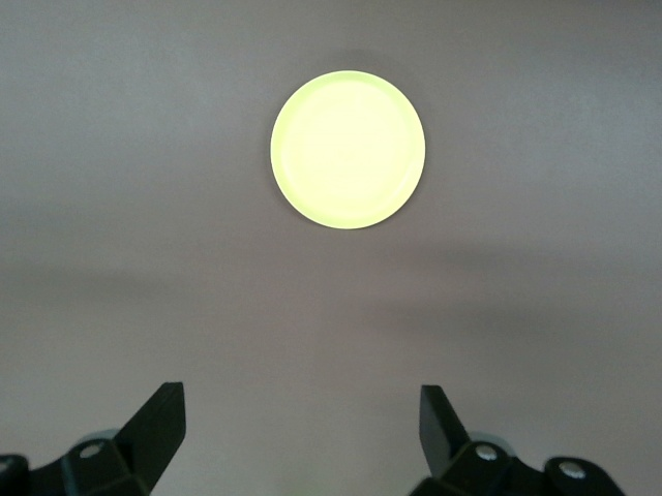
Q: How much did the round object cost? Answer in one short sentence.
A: I can't tell its price from the photo.
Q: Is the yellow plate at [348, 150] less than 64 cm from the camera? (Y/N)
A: Y
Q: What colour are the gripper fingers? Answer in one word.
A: Black
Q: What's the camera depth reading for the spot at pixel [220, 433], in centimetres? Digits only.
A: 57.3
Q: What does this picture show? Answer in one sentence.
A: A round, pale yellow-green disc, which looks like a plate or lid, sits on a plain grey surface, with two black gripper fingers at the bottom edge.
